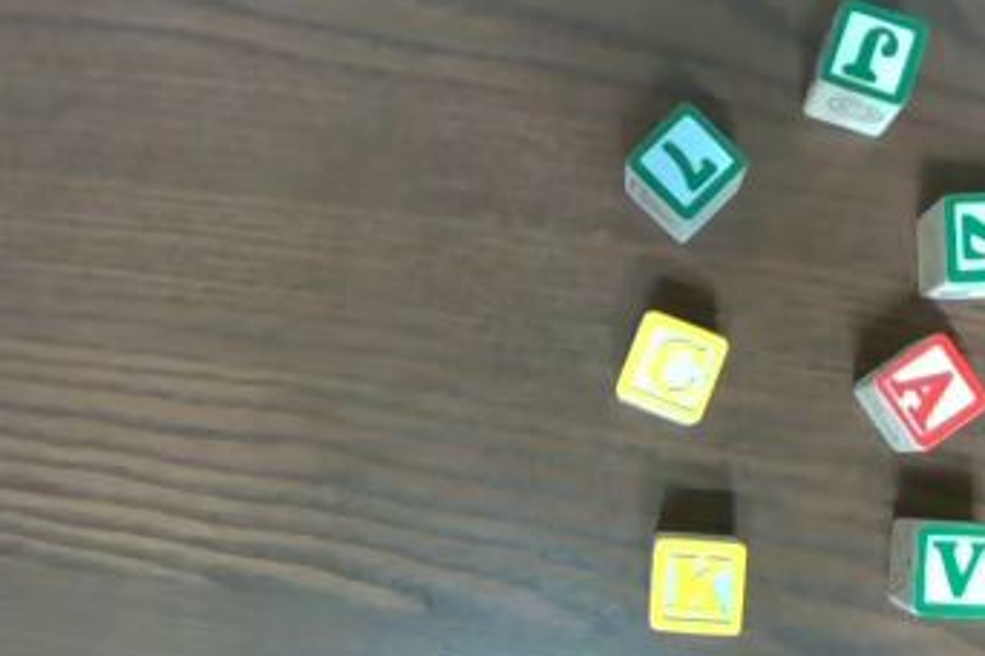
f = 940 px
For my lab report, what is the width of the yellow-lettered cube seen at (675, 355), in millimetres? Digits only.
28
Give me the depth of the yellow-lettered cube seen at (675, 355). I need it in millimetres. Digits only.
308
